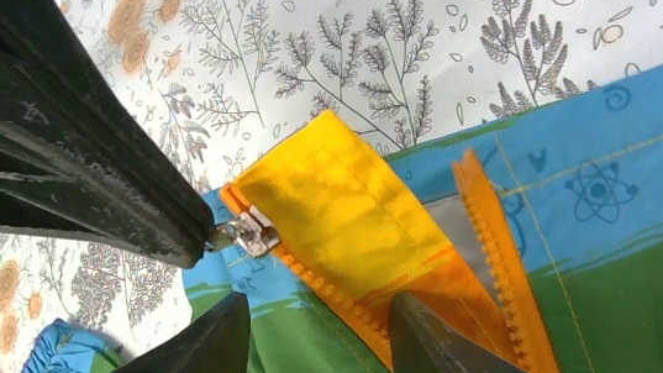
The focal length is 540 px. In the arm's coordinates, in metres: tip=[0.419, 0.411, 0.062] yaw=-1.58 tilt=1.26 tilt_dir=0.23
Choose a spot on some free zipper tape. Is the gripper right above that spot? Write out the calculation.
Free zipper tape: at (503, 255)
Spot straight below the gripper: (318, 301)
Offset right in the image ≈ 0.041 m
Offset up in the image ≈ 0.015 m
Image right, in the arm's axes = (cos(yaw), sin(yaw)) = (cos(-1.58), sin(-1.58)) = (-0.009, -1.000)
Image up, in the arm's axes = (-sin(yaw), cos(yaw)) = (1.000, -0.009)
Move = offset right * image right + offset up * image up = 0.041 * (-0.009, -1.000) + 0.015 * (1.000, -0.009) = (0.015, -0.041) m
New position = tip + move = (0.419, 0.411) + (0.015, -0.041) = (0.434, 0.370) m
Distance to move = sqrt(0.015^2 + (-0.041)^2) = 0.044 m
Lined up (within 0.02 m)? 0.044 >= 0.02, so no
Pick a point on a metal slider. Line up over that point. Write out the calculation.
Metal slider: at (252, 230)
Spot straight below the gripper: (318, 301)
Offset right in the image ≈ 0.000 m
Offset up in the image ≈ 0.015 m
Image right, in the arm's axes = (cos(yaw), sin(yaw)) = (cos(-1.58), sin(-1.58)) = (-0.009, -1.000)
Image up, in the arm's axes = (-sin(yaw), cos(yaw)) = (1.000, -0.009)
Move = offset right * image right + offset up * image up = 0.000 * (-0.009, -1.000) + 0.015 * (1.000, -0.009) = (0.015, 0.000) m
New position = tip + move = (0.419, 0.411) + (0.015, 0.000) = (0.434, 0.411) m
Distance to move = sqrt(0.015^2 + 0.000^2) = 0.015 m
Lined up already (within 0.02 m)? 0.015 < 0.02, so yes
